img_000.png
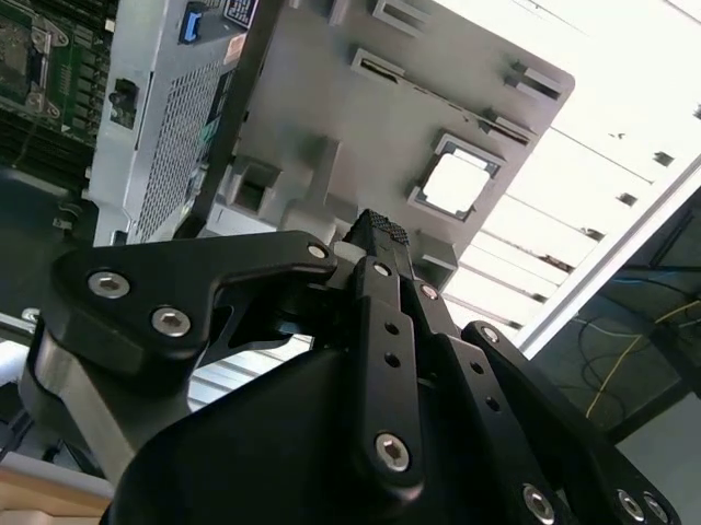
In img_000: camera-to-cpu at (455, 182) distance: 34.7 cm
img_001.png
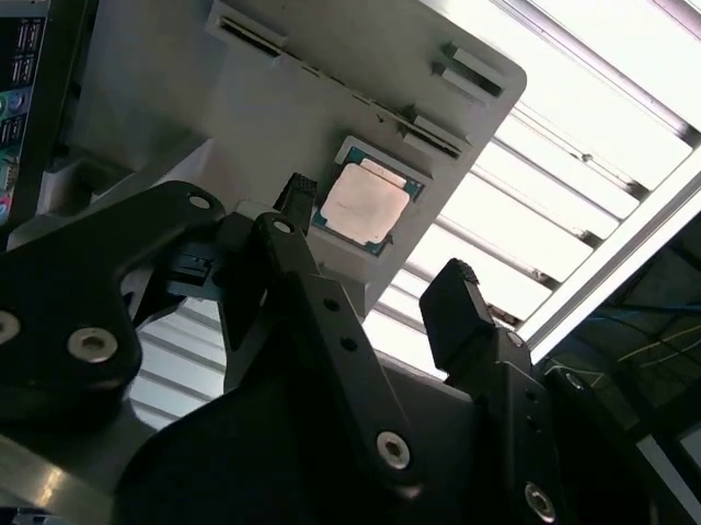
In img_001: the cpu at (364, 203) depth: 25.6 cm
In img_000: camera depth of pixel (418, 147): 34.8 cm
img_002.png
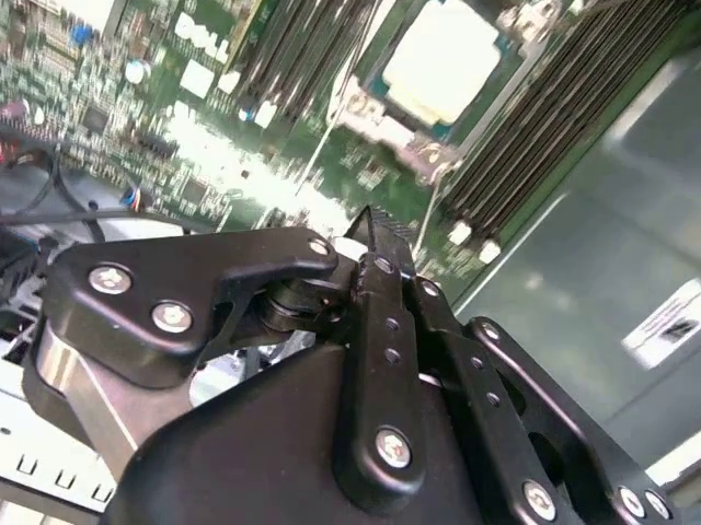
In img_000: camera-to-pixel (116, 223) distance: 22.6 cm
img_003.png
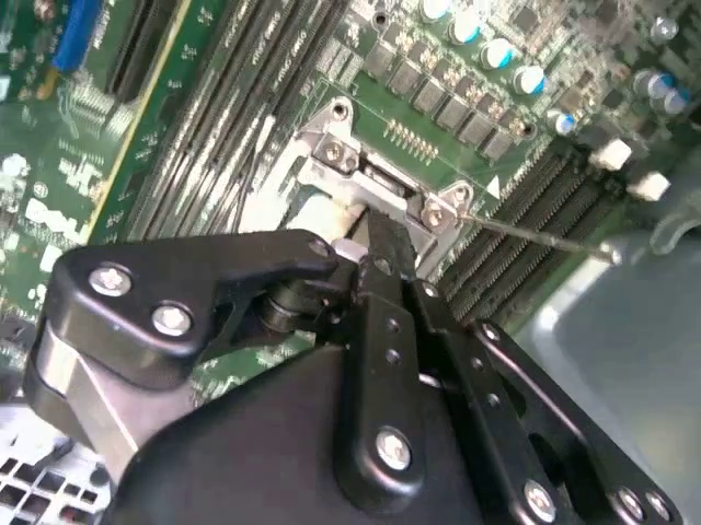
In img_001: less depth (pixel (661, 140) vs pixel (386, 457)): pixel (386, 457)
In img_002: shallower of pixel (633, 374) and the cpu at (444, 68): pixel (633, 374)
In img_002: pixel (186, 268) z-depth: 8.4 cm
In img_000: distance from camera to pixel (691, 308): 139.0 cm
